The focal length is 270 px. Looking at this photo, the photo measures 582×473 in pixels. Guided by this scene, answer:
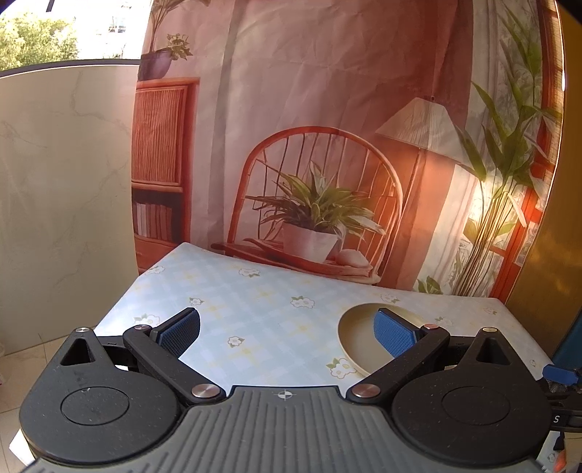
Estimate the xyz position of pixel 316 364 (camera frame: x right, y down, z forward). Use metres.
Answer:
(0.044, 0.170, 0.362)

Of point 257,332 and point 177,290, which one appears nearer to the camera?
point 257,332

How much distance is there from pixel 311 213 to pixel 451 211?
37.1cm

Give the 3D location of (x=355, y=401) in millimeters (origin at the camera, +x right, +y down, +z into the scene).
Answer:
(17, 38, 57)

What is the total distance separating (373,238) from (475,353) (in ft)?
2.02

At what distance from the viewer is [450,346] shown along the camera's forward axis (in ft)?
0.28

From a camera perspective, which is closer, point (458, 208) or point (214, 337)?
point (214, 337)

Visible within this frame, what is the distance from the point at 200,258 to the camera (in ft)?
1.92

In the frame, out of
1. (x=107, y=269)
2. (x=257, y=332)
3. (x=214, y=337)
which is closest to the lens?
(x=214, y=337)

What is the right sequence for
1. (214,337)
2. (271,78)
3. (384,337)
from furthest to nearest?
(271,78) → (214,337) → (384,337)

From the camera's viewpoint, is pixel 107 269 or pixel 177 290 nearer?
pixel 177 290

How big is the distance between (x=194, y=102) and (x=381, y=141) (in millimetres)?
448

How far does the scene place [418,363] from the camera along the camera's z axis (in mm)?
70

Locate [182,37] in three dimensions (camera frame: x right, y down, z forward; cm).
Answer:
(-25.7, -51.5, 49.2)

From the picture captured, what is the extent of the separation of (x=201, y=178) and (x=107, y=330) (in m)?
0.43

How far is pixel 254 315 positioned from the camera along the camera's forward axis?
44.1 centimetres

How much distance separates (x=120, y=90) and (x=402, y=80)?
32.72 inches

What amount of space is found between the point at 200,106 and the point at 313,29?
1.060ft

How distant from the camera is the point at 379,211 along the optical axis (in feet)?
2.06

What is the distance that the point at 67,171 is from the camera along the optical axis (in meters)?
0.64

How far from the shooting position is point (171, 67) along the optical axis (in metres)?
0.53

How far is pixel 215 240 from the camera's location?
719 millimetres

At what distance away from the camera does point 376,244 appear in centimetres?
66.5
